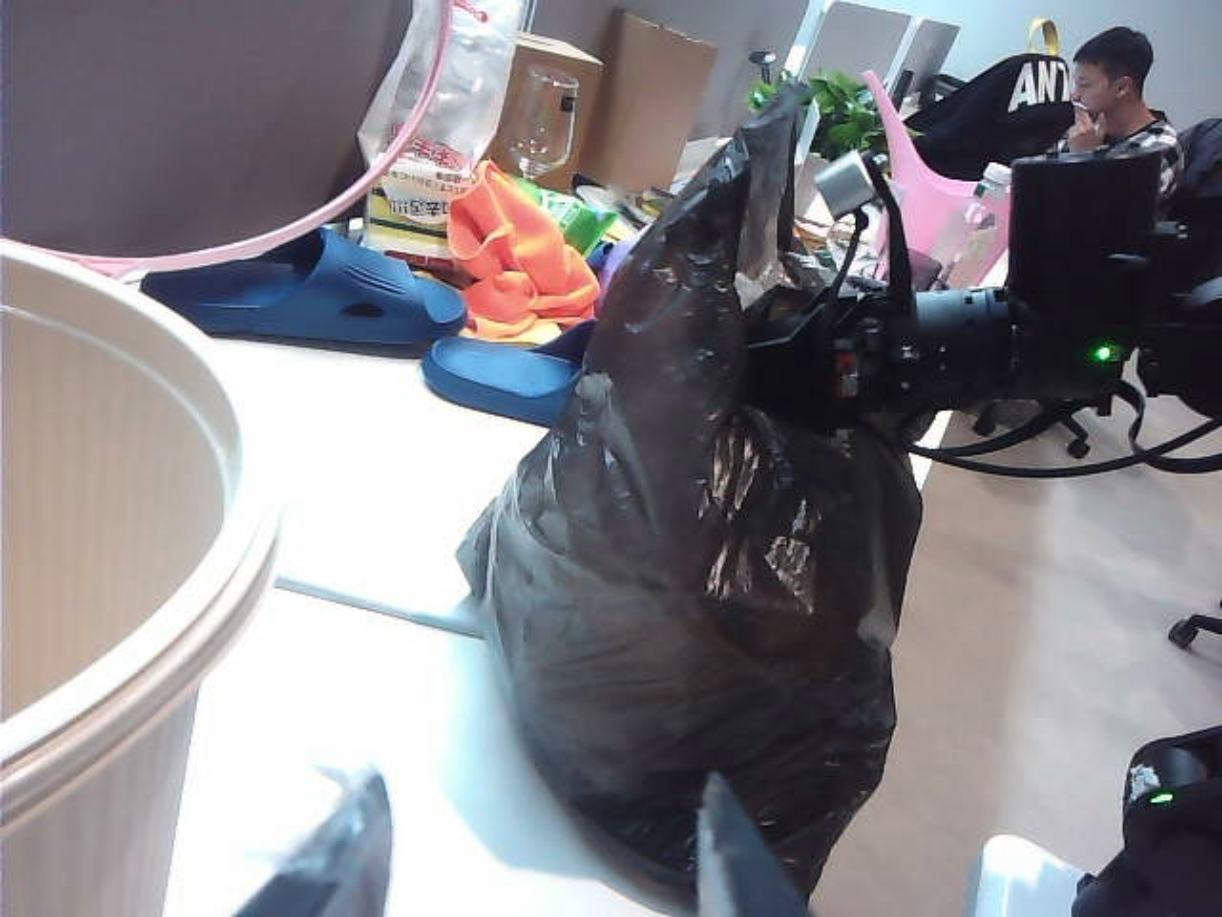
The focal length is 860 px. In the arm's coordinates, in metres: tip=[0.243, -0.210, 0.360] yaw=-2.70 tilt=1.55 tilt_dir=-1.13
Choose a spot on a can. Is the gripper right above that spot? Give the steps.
Can: at (98, 535)
Going straight down, the gripper lands: below the picture
Gap right in the picture ~ -0.160 m
Gap up in the picture ~ 0.196 m
Picture right, in the arm's axes = (cos(yaw), sin(yaw)) = (cos(-2.70), sin(-2.70)) = (-0.904, -0.427)
Picture up, in the arm's axes = (-sin(yaw), cos(yaw)) = (0.427, -0.904)
Move = gap right * picture right + gap up * picture up = -0.160 * (-0.904, -0.427) + 0.196 * (0.427, -0.904) = (0.228, -0.109) m
Target = tip + move = (0.243, -0.210) + (0.228, -0.109) = (0.471, -0.319) m
Length of the move = sqrt(0.228**2 + (-0.109)**2) = 0.253 m
Lined up (within 0.02 m)? 0.253 >= 0.02, so no
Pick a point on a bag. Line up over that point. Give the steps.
Bag: at (707, 572)
Going straight down, the gripper lands: below the picture
Gap right in the picture ~ 0.069 m
Gap up in the picture ~ 0.228 m
Picture right, in the arm's axes = (cos(yaw), sin(yaw)) = (cos(-2.70), sin(-2.70)) = (-0.904, -0.427)
Picture up, in the arm's axes = (-sin(yaw), cos(yaw)) = (0.427, -0.904)
Move = gap right * picture right + gap up * picture up = 0.069 * (-0.904, -0.427) + 0.228 * (0.427, -0.904) = (0.035, -0.236) m
Target = tip + move = (0.243, -0.210) + (0.035, -0.236) = (0.278, -0.446) m
Length of the move = sqrt(0.035**2 + (-0.236)**2) = 0.239 m
Lined up already (within 0.02 m)? 0.239 >= 0.02, so no
